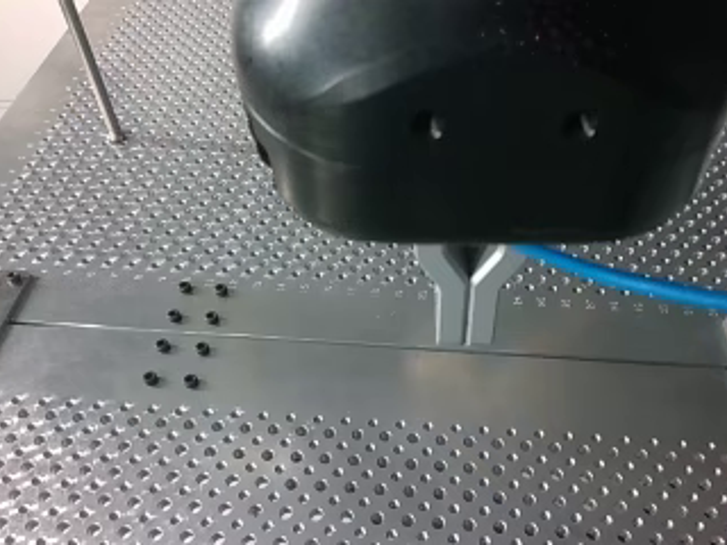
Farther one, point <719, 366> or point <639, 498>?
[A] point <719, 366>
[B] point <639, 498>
A

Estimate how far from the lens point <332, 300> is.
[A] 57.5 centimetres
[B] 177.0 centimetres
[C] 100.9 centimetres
A

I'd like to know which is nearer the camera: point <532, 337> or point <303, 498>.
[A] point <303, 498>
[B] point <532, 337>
A

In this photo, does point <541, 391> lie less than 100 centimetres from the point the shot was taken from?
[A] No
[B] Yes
B

